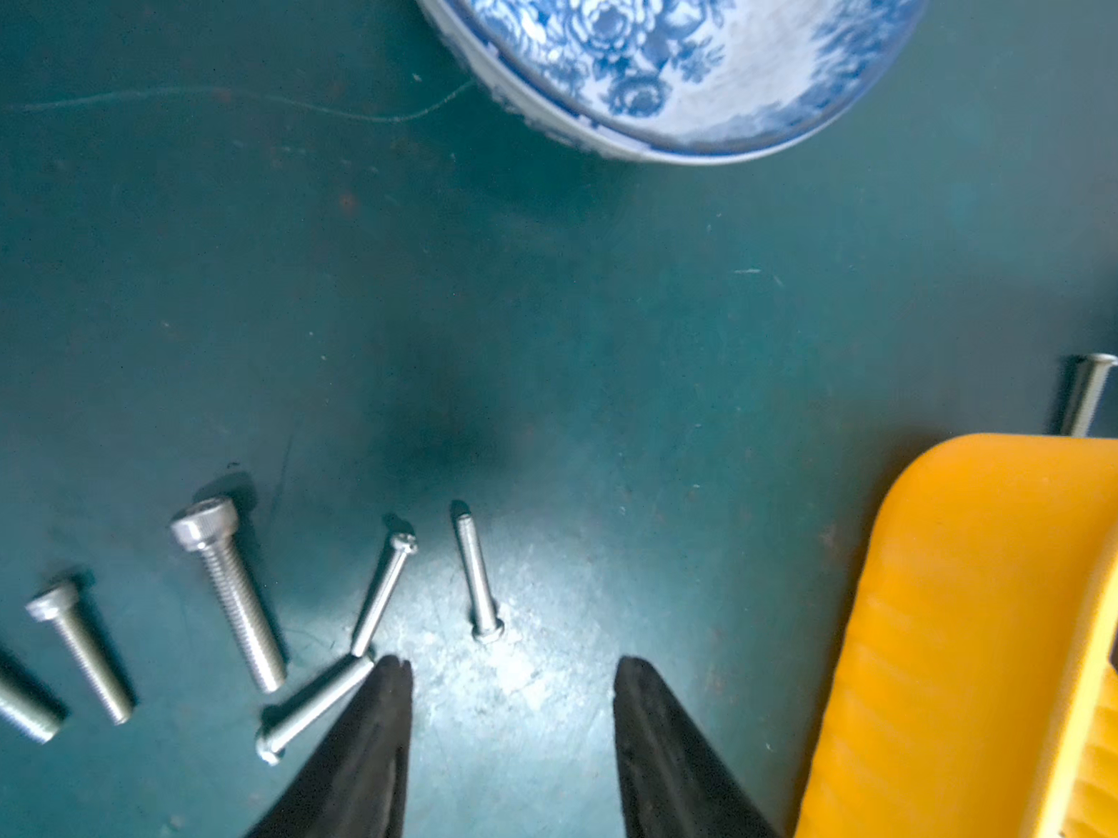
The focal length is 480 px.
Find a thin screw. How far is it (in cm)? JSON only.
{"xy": [53, 609], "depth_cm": 10.9}
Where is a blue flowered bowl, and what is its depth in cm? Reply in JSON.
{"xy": [676, 81], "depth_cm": 11.9}
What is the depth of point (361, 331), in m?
0.123
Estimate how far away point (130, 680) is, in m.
0.118
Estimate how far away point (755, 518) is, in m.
0.158
